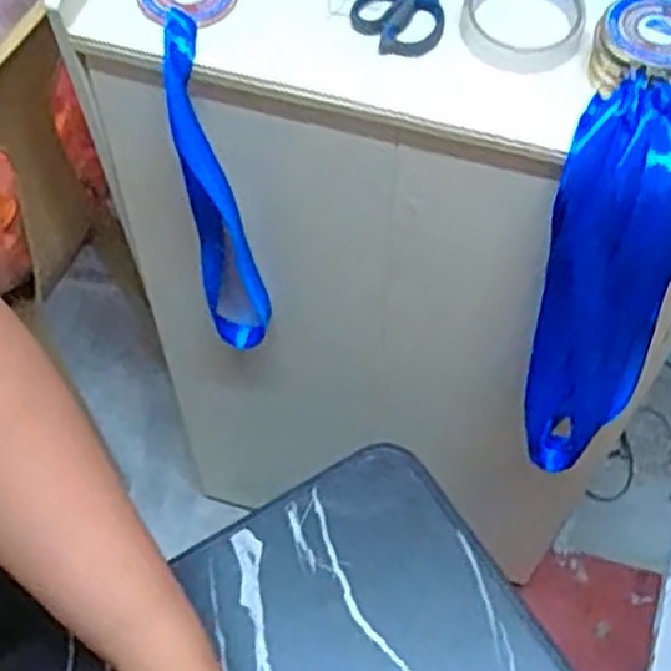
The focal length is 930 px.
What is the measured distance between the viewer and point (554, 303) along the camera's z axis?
29.85 inches

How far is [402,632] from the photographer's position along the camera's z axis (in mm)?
603

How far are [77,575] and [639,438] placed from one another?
48.94 inches

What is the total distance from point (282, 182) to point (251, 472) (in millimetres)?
532

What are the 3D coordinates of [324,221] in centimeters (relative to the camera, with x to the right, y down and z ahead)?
(-0.9, -10.8, 91.8)

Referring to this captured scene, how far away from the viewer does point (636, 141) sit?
65.4 centimetres

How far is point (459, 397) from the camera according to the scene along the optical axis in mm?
1024

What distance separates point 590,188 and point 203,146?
30.5 cm

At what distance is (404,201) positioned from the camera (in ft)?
2.780

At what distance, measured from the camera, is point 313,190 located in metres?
0.887

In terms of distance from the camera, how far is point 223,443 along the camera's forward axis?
127.4 cm

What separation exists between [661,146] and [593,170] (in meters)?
0.048

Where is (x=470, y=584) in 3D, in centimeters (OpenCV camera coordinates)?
(9.3, 17.1, 61.9)

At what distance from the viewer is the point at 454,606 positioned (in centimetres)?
61.1

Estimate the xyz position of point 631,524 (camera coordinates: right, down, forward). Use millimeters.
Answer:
(458, 293, 1395)

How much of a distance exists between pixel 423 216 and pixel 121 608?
507 millimetres

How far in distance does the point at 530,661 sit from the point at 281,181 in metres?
0.502

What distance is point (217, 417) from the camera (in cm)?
121.9
